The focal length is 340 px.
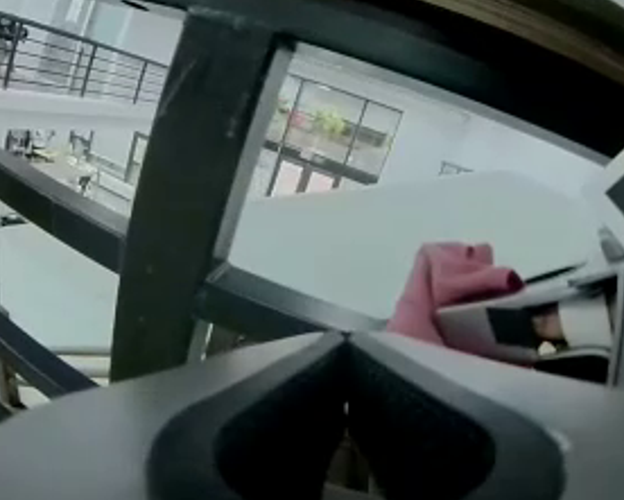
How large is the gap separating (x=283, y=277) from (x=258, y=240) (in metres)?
0.221

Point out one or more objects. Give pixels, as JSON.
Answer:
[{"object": "flat black baluster", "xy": [184, 186]}]

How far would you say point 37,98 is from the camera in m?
3.230

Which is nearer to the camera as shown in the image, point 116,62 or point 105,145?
point 116,62

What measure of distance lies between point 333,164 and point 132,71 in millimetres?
4260

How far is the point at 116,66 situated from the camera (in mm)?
4367

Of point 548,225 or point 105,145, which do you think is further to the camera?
point 105,145

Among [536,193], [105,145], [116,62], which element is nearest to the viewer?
[536,193]

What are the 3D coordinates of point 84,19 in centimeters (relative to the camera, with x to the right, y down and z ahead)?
(-375.2, -344.1, 413.3)

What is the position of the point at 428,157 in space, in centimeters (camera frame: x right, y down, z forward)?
(238.4, -184.9, 653.1)

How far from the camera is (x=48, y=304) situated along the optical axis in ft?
7.227

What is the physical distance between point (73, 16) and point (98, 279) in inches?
201.36

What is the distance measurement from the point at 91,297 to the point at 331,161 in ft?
18.907

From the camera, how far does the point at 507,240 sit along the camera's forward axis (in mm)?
1478

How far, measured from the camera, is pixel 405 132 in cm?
652.3

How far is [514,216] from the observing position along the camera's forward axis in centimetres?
144.2

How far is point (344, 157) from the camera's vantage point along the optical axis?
22.979ft

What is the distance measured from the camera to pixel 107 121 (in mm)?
4496
